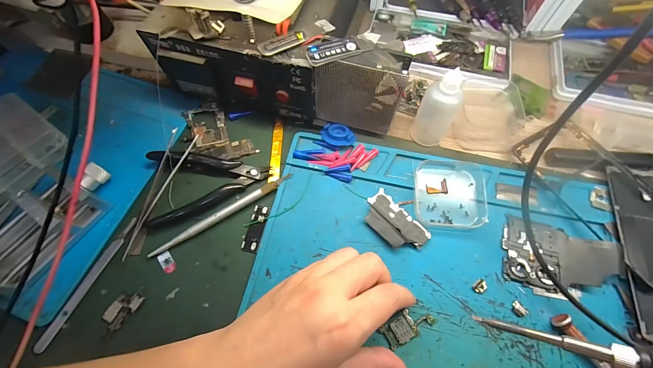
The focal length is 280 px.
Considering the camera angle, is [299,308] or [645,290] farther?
[645,290]

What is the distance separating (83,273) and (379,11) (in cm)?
43.9

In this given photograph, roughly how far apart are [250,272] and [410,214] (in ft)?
0.507

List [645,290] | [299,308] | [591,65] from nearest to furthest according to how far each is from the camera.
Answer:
[299,308] < [645,290] < [591,65]

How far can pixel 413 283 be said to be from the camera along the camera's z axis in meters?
0.240

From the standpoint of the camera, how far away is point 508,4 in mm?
367

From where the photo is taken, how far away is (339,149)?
0.289 meters

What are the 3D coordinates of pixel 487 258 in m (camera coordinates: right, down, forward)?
(0.143, 0.066, 0.247)

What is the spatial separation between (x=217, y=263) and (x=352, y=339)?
0.145 m

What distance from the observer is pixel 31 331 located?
211 millimetres

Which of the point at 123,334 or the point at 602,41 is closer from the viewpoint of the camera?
the point at 123,334

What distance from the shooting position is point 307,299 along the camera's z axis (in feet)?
0.574

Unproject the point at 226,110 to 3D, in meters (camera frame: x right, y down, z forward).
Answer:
(-0.113, -0.083, 0.313)

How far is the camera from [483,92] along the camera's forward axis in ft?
1.061

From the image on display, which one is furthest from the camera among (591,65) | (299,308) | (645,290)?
(591,65)

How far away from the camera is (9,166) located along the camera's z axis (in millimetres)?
261

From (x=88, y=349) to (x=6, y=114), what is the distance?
0.248 metres

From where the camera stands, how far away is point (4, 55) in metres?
0.327

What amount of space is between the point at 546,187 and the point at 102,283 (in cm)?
41.6

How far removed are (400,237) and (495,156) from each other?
5.60 inches

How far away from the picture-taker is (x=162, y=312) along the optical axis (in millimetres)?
233

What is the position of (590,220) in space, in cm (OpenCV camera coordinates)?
(24.3, 3.4, 25.7)

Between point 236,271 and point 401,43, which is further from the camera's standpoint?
point 401,43
